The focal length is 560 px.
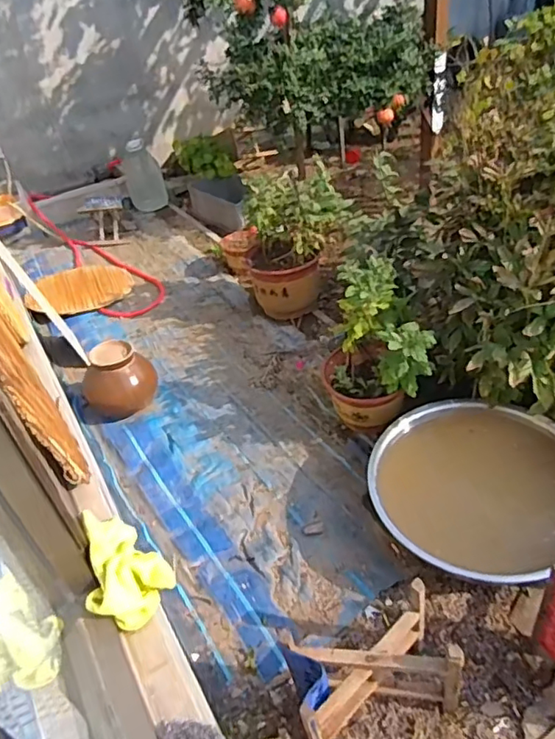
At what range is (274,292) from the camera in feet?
8.756

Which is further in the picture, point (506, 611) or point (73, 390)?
point (73, 390)

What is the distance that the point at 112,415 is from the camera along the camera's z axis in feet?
7.528

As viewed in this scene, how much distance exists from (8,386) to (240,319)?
2.020 m

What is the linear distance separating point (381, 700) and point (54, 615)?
0.901m

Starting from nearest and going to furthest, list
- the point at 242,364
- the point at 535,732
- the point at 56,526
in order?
the point at 56,526 → the point at 535,732 → the point at 242,364

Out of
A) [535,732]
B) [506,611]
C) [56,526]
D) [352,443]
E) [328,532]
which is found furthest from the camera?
[352,443]

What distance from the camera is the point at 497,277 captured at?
67.73 inches

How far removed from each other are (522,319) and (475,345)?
170 mm

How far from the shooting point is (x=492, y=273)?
174.3 cm

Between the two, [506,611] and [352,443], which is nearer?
[506,611]

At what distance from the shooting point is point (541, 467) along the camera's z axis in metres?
1.826

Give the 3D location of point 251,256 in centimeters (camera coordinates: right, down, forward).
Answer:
(-13.6, -59.0, 292.2)

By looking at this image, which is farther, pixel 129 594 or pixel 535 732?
pixel 535 732

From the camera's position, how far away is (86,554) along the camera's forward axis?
3.067ft

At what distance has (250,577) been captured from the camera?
1.713 m

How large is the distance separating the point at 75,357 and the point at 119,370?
60.9cm

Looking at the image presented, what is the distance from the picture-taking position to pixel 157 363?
105.44 inches

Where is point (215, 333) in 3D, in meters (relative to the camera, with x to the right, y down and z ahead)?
(-0.313, -0.182, 2.835)

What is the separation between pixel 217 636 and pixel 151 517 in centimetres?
48.6

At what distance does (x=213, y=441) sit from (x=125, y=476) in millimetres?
346

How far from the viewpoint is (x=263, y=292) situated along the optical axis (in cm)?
272.4

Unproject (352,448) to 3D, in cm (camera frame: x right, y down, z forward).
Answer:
(27.6, 29.1, 207.8)
